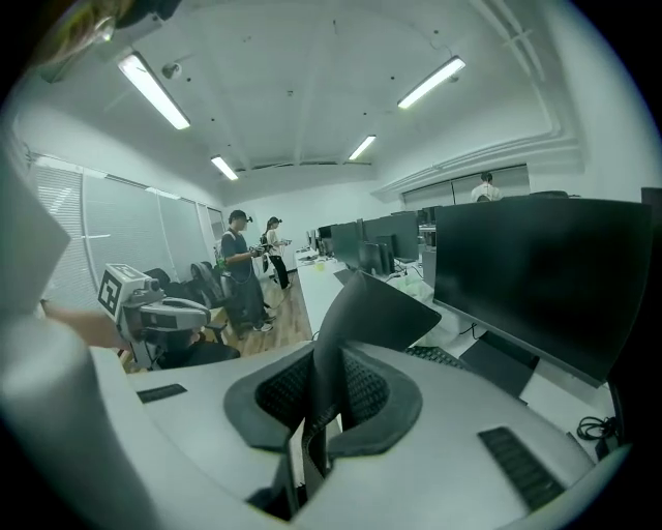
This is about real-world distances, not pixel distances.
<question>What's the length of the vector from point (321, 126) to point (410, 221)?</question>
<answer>3.47 meters</answer>
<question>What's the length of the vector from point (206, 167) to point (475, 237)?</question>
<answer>5.08 meters</answer>
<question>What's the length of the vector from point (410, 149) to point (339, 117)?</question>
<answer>1.92 meters</answer>
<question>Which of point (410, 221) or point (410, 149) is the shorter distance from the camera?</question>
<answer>Point (410, 221)</answer>
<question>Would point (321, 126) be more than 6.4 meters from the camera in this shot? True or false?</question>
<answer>False</answer>
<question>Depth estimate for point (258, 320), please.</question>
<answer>2.03 meters</answer>
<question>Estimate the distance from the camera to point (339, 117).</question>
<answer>2.62 meters</answer>
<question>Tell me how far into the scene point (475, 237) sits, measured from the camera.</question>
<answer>0.31 meters</answer>
